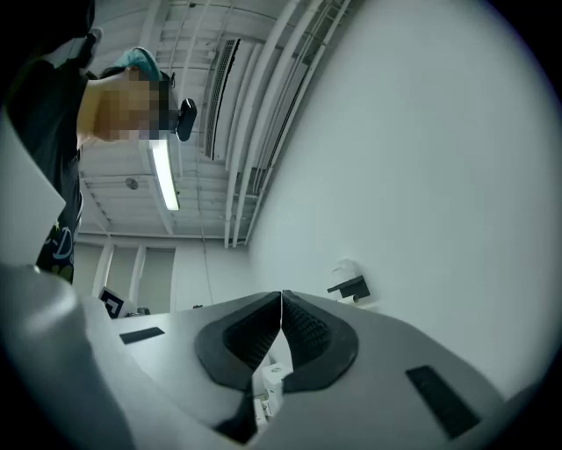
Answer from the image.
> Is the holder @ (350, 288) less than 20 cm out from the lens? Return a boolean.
false
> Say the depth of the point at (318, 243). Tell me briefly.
It's 85.1 cm away.
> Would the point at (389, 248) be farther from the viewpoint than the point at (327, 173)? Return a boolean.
false
